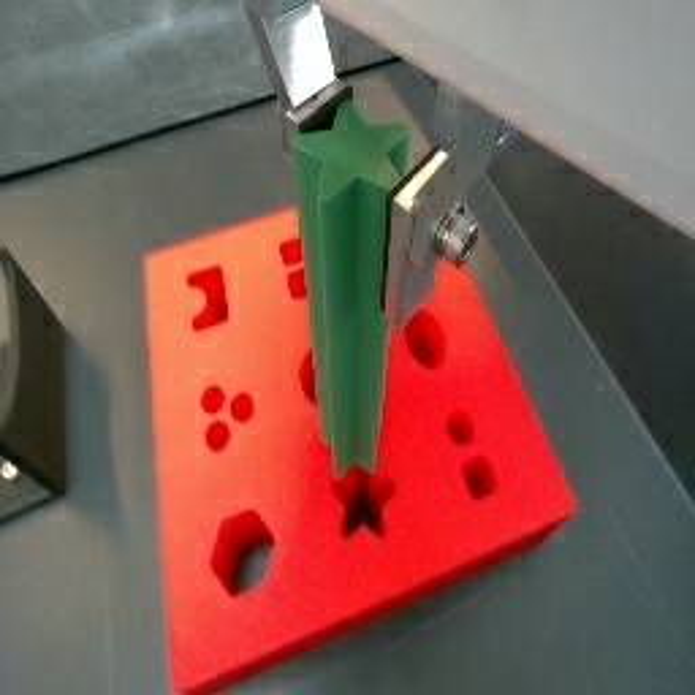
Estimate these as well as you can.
Of the spot at [367, 283] and the spot at [457, 555], the one farther from the camera is the spot at [457, 555].
The camera is separated from the spot at [313, 188] by 4.9 in.
The z-distance from the camera to the spot at [438, 479] is 9.8 in.
